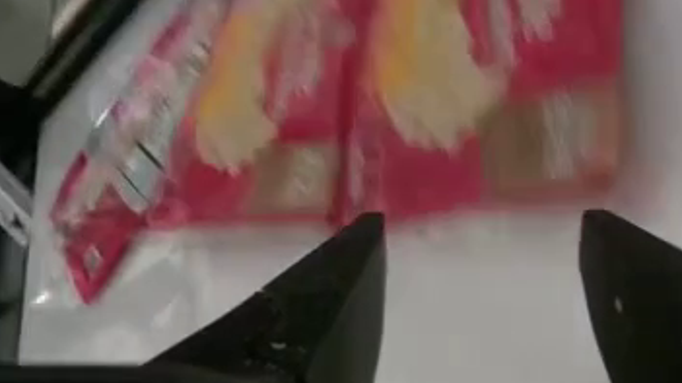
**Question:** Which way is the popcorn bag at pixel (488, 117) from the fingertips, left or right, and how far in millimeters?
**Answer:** right 10 millimeters

